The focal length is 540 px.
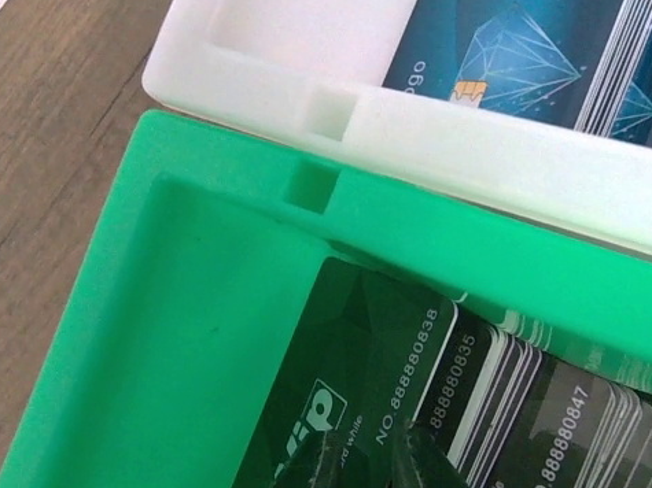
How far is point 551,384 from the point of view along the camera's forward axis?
3.79 inches

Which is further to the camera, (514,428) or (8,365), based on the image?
(8,365)

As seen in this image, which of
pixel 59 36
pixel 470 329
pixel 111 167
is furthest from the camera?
pixel 59 36

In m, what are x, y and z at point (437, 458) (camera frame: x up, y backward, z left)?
(-0.032, -0.077, -0.016)

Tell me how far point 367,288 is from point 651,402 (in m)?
0.06

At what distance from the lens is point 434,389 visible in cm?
9.9

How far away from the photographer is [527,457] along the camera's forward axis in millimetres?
96

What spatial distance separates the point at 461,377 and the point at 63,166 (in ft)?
0.57

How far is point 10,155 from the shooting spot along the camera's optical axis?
223mm

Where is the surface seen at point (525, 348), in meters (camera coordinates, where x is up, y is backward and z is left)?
(-0.020, -0.101, -0.039)

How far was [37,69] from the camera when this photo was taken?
0.23m

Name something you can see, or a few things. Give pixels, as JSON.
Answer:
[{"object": "green bin", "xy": [166, 384]}, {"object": "white bin", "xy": [276, 29]}]

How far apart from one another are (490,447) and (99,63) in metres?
0.19

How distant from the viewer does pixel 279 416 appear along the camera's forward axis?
0.12 m

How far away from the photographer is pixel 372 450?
0.10m

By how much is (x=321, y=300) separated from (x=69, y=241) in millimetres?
127

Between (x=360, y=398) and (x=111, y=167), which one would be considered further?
(x=111, y=167)

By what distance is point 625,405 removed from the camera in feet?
0.28
